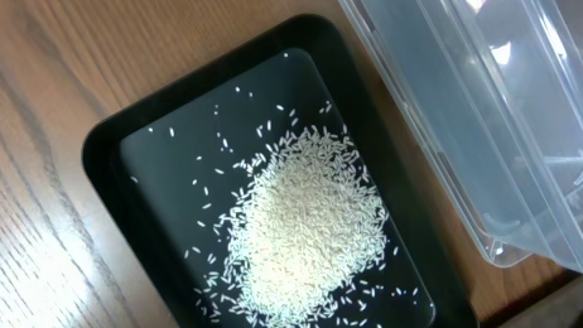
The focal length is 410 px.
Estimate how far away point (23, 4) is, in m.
0.278
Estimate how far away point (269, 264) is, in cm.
31.2
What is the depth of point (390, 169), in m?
0.301
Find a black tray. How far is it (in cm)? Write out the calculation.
Position in the image: (292, 67)
Endpoints: (168, 305), (406, 175)
Apparent size = √((406 − 168)² + (305 − 175)²) = 271 px
Physical size ≈ 19.8 cm
Distance from the camera = focal length × physical size / apparent size = 410 × 19.8 / 271 = 30.0 cm
